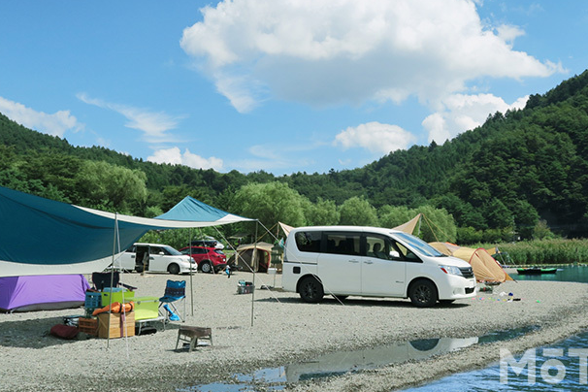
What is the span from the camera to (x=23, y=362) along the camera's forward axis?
29.1 ft

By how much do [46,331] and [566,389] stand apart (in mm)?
9774

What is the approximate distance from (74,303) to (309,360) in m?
9.28

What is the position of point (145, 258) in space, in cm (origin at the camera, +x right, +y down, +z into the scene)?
(-794, 334, 3044)

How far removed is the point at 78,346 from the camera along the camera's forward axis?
33.5 ft

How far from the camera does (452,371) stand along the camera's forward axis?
8511 millimetres

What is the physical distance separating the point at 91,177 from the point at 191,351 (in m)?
71.6

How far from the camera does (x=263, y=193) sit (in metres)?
73.2

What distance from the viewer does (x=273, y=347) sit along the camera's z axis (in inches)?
390

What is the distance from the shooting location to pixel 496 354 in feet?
31.4

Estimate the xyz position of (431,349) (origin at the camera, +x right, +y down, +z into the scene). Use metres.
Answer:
(2.44, 2.73, 10.02)

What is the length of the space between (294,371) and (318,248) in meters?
7.89

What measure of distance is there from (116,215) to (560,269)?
3726 cm

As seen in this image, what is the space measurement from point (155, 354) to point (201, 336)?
80 centimetres

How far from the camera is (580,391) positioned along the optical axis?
7.62 meters

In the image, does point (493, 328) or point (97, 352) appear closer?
point (97, 352)

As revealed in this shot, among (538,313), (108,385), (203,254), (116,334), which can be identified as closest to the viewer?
(108,385)

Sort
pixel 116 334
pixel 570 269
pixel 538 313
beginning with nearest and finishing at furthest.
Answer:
1. pixel 116 334
2. pixel 538 313
3. pixel 570 269

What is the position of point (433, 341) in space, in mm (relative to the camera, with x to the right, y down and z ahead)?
(2679, 2791, 10850)

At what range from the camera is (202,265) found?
33.1 m

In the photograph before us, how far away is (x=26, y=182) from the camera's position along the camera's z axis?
212 ft

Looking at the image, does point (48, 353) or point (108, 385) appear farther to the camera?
point (48, 353)

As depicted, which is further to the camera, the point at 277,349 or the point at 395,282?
the point at 395,282
